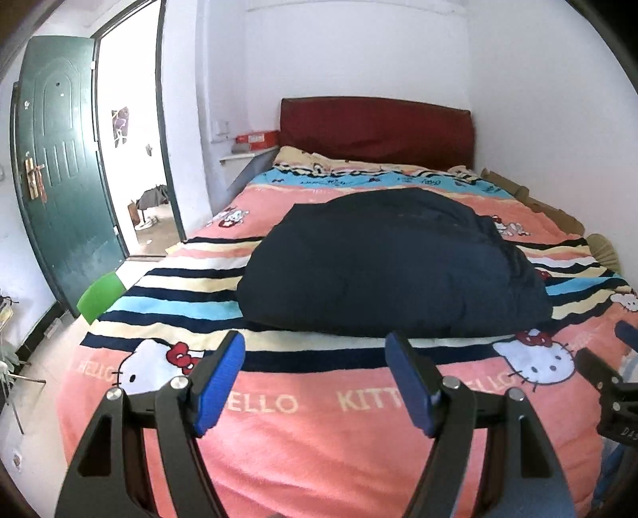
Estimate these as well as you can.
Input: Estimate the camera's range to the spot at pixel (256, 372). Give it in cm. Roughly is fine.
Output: 29 cm
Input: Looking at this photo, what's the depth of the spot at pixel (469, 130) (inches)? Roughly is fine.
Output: 54 in
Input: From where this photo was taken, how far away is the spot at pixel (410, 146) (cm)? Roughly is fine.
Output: 150 cm
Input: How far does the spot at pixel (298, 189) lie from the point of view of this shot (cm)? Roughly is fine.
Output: 111 cm
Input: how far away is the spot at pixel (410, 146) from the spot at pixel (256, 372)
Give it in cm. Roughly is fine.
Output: 175 cm
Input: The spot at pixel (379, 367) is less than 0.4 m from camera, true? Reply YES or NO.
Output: YES
